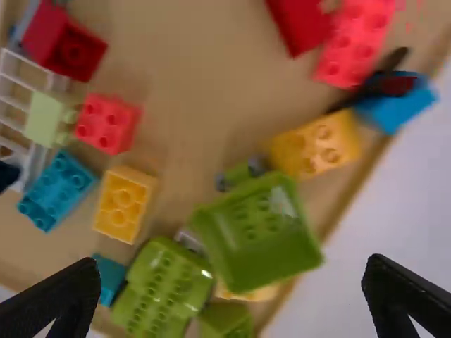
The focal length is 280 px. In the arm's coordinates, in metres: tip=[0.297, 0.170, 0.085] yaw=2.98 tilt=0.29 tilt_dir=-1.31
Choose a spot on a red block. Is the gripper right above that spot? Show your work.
Red block: at (60, 45)
Where the gripper would land: (247, 202)
Gap right in the picture ≈ -0.117 m
Gap up in the picture ≈ 0.096 m
Picture right, in the arm's axes = (cos(yaw), sin(yaw)) = (cos(2.98), sin(2.98)) = (-0.987, 0.161)
Picture up, in the arm's axes = (-sin(yaw), cos(yaw)) = (-0.161, -0.987)
Move = gap right × picture right + gap up × picture up = -0.117 × (-0.987, 0.161) + 0.096 × (-0.161, -0.987) = (0.100, -0.114) m
Goal = tip + move = (0.297, 0.170) + (0.100, -0.114) = (0.397, 0.056) m
Length of the move = √(0.100² + (-0.114)²) = 0.152 m
Lined up (within 0.02 m)? 0.152 ≥ 0.02, so no
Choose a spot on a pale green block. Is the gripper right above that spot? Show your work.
Pale green block: at (52, 112)
Where the gripper would land: (247, 202)
Gap right in the picture ≈ -0.125 m
Gap up in the picture ≈ 0.057 m
Picture right, in the arm's axes = (cos(yaw), sin(yaw)) = (cos(2.98), sin(2.98)) = (-0.987, 0.161)
Picture up, in the arm's axes = (-sin(yaw), cos(yaw)) = (-0.161, -0.987)
Move = gap right × picture right + gap up × picture up = -0.125 × (-0.987, 0.161) + 0.057 × (-0.161, -0.987) = (0.114, -0.076) m
Goal = tip + move = (0.297, 0.170) + (0.114, -0.076) = (0.411, 0.094) m
Length of the move = √(0.114² + (-0.076)²) = 0.137 m
Lined up (within 0.02 m)? 0.137 ≥ 0.02, so no
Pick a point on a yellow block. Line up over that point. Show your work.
Yellow block: at (127, 188)
Where the gripper would land: (247, 202)
Gap right in the picture ≈ -0.085 m
Gap up in the picture ≈ 0.004 m
Picture right, in the arm's axes = (cos(yaw), sin(yaw)) = (cos(2.98), sin(2.98)) = (-0.987, 0.161)
Picture up, in the arm's axes = (-sin(yaw), cos(yaw)) = (-0.161, -0.987)
Move = gap right × picture right + gap up × picture up = -0.085 × (-0.987, 0.161) + 0.004 × (-0.161, -0.987) = (0.083, -0.018) m
Goal = tip + move = (0.297, 0.170) + (0.083, -0.018) = (0.380, 0.152) m
Length of the move = √(0.083² + (-0.018)²) = 0.085 m
Already lined up (within 0.02 m)? 0.085 ≥ 0.02, so no
